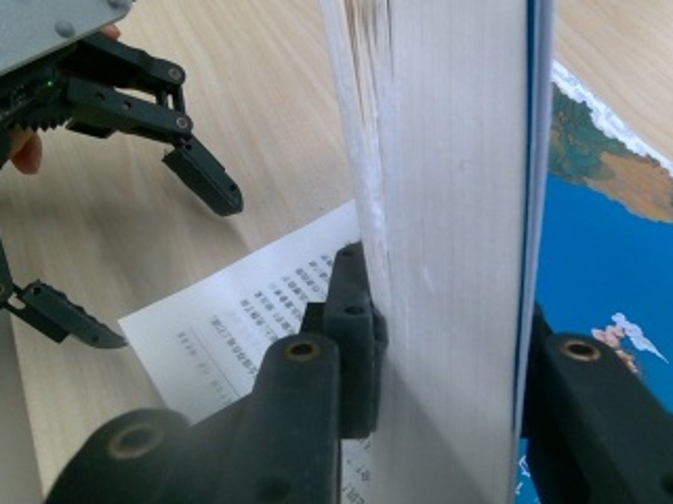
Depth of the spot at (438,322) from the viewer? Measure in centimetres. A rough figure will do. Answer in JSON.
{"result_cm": 8}
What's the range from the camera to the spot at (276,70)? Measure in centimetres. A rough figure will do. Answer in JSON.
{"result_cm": 30}
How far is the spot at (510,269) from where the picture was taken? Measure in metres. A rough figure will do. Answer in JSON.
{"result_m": 0.07}
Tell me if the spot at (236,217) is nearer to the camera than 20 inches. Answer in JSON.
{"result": true}
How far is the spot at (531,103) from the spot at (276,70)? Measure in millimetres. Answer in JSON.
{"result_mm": 270}
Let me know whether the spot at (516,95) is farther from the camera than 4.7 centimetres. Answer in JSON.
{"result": true}
